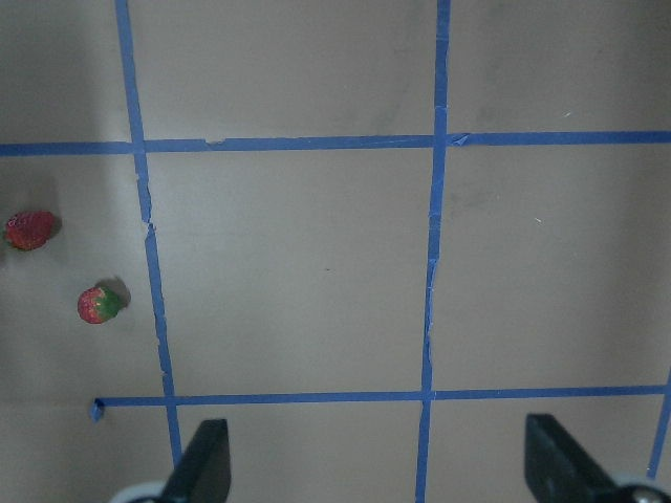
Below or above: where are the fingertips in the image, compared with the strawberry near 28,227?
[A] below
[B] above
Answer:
[A]
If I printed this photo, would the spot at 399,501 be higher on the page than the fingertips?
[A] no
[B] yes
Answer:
[A]
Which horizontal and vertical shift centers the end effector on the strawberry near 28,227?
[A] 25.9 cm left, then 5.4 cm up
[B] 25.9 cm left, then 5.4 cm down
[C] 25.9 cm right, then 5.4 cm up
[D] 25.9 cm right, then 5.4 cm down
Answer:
[A]
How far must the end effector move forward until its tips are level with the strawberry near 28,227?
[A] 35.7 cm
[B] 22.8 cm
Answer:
[B]
